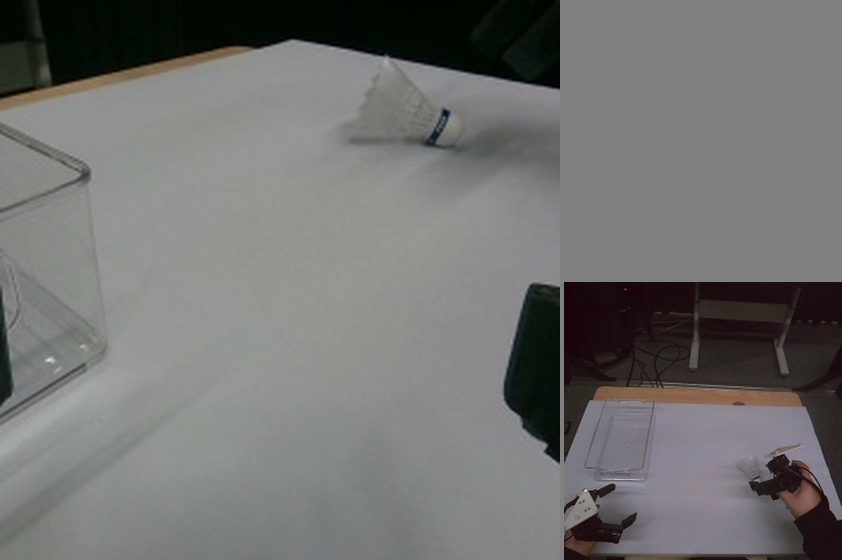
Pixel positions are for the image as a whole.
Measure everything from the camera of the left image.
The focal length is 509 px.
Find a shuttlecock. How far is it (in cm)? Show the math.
Location: (402, 111)
Endpoints: (365, 96), (455, 141)
Span in the image = sqrt((455 - 365)**2 + (141 - 96)**2) = 101 px
Real span ~ 7.6 cm
Depth = focal length * real span / span in the image = 509 * 7.6 / 101 = 38.3 cm
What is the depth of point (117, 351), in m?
0.208
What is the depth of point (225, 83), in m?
0.509
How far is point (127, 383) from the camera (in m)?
0.194
